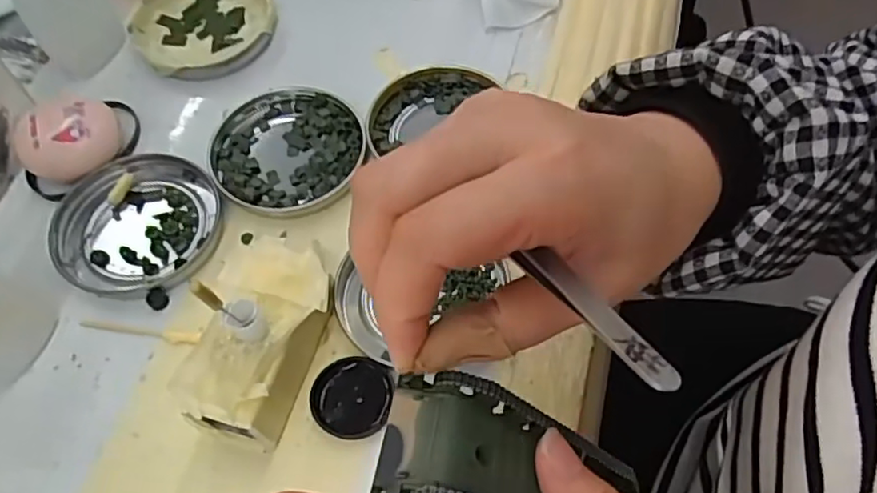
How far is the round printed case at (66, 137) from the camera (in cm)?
32.5
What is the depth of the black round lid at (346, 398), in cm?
27.8
